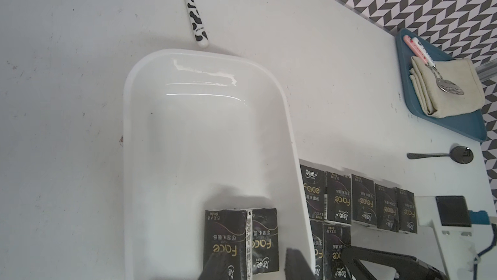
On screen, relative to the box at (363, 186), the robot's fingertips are lower.
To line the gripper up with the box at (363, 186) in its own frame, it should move 7.5 inches to the right and 5.6 inches down.
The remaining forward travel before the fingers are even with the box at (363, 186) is 7.8 inches.
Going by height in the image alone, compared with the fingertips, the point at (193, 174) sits higher.
